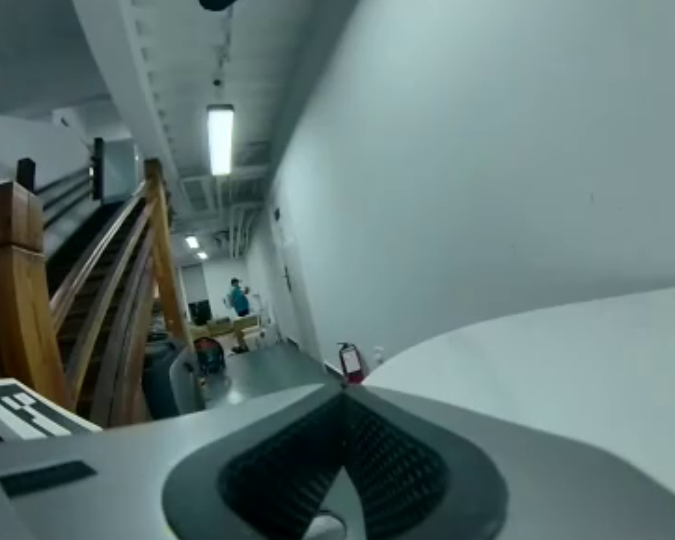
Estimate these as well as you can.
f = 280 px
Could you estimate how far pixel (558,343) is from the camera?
Approx. 359 millimetres.
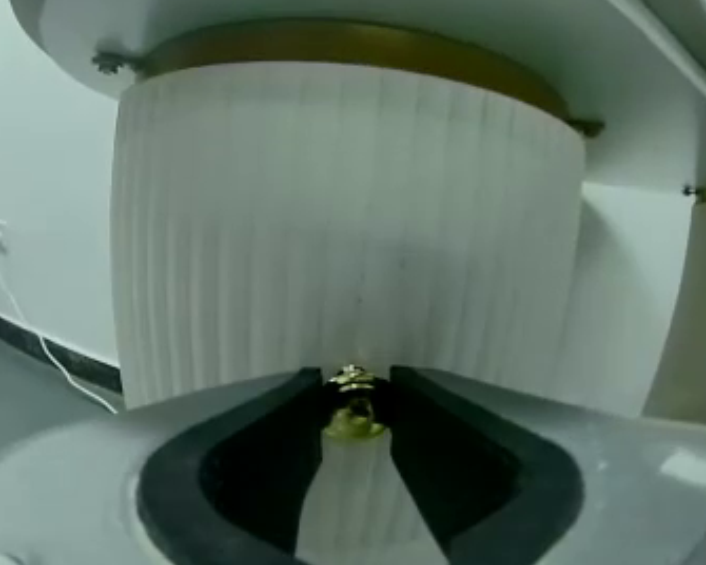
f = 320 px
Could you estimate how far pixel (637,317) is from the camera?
Approx. 698 millimetres.
